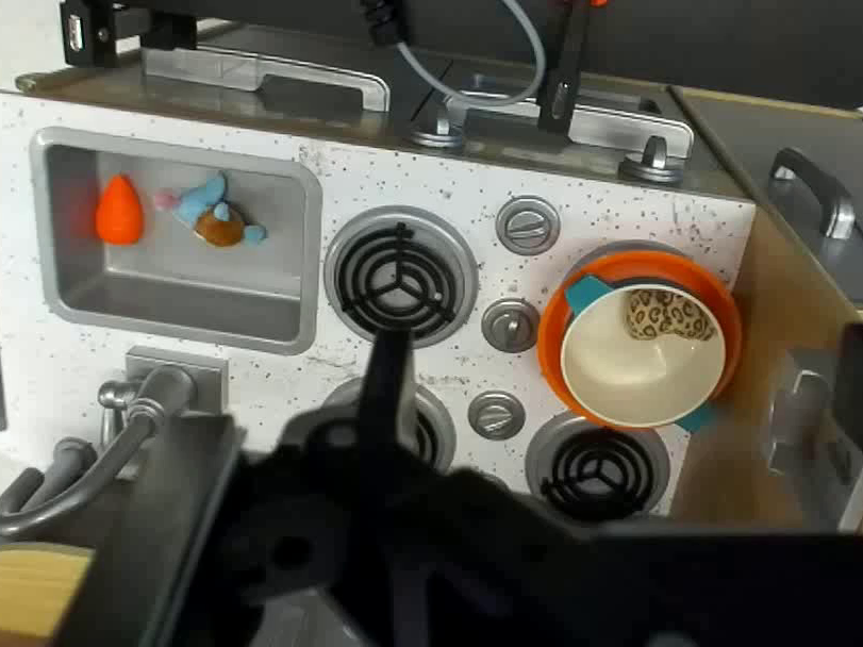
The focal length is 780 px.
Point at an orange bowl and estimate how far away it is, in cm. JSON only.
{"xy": [551, 348], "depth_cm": 63.3}
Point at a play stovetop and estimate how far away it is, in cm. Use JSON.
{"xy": [468, 370], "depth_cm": 71.8}
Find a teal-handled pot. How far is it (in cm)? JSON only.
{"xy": [641, 393], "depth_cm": 65.5}
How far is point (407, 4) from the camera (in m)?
0.431
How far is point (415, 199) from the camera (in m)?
0.658
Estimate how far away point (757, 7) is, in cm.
42.2
